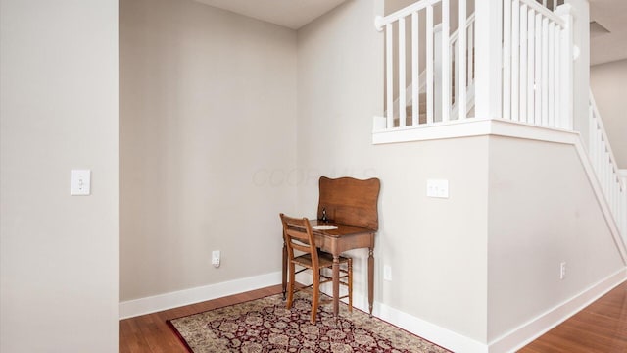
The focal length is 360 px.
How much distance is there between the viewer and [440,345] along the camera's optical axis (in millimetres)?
2379

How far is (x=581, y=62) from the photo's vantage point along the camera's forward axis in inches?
130

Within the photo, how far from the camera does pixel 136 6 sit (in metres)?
2.87

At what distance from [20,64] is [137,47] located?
1.34m

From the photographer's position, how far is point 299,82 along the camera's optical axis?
3.80m

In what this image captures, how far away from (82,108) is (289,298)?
6.62 feet

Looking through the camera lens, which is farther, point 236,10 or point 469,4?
point 469,4

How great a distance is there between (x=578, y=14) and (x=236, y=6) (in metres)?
3.09

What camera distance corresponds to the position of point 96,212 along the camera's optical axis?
5.96 ft

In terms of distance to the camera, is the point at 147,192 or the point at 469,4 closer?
the point at 147,192

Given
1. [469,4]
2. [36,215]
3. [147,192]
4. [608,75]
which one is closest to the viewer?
[36,215]

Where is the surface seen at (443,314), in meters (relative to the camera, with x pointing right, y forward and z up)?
(0.86, 2.38, -0.91)

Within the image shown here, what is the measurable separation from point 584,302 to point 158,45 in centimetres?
422

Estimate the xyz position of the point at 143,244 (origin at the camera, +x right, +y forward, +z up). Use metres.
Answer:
(-1.38, 2.92, -0.55)

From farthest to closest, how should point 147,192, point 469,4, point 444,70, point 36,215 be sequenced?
point 469,4 → point 147,192 → point 444,70 → point 36,215

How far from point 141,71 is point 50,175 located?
146 centimetres

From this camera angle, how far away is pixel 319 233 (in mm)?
2703

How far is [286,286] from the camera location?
336 centimetres

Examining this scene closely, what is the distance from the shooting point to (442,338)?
2.38 m

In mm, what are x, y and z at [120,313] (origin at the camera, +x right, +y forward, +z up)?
(-1497, 2803, -1063)

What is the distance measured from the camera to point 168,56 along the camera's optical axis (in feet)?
9.92

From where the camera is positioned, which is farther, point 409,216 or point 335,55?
point 335,55

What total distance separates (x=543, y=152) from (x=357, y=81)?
4.99 ft
